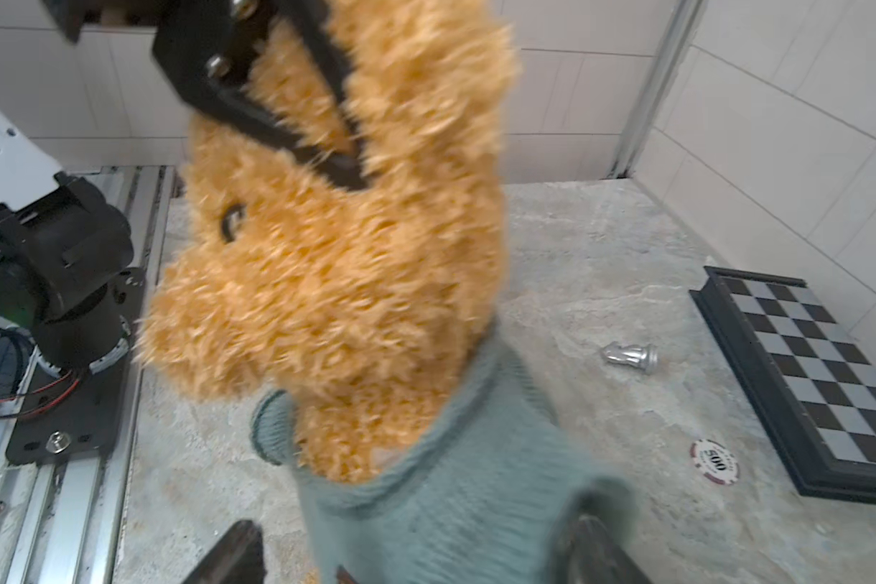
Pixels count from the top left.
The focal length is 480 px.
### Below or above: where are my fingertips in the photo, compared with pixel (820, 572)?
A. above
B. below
A. above

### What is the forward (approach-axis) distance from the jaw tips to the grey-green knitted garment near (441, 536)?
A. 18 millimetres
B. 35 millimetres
A. 18 millimetres

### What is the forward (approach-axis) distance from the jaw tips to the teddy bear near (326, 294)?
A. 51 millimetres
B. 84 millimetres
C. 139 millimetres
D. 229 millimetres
A. 51 millimetres

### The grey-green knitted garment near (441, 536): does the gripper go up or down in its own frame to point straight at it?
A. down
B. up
A. down

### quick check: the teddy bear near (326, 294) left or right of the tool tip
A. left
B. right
A. left

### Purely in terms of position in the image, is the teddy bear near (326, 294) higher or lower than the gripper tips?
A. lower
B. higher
B. higher

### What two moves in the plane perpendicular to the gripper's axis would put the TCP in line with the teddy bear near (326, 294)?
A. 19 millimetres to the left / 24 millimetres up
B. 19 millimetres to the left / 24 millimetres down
A. 19 millimetres to the left / 24 millimetres up

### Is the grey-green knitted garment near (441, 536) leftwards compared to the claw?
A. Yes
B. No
B. No

